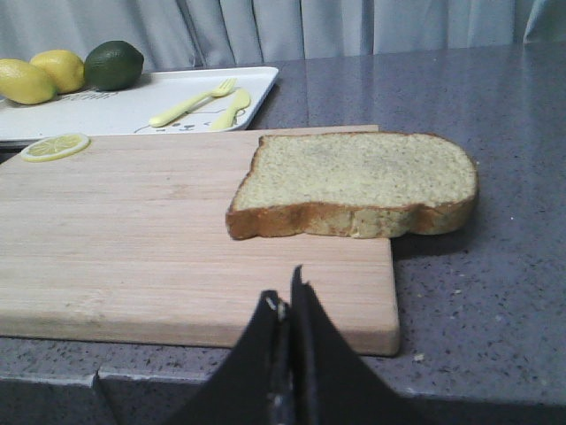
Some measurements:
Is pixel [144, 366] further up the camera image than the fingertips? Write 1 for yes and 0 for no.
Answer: 0
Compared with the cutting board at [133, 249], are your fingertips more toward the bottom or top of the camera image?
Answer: bottom
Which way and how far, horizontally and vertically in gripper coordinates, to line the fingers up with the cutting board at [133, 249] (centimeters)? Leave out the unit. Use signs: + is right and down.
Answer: (-8.8, 4.2)
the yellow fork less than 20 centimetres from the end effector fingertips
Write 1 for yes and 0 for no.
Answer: 0
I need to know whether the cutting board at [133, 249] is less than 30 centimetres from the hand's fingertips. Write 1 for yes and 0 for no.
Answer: 1
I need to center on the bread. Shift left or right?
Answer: right
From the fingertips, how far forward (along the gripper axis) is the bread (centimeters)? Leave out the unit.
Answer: 14.7
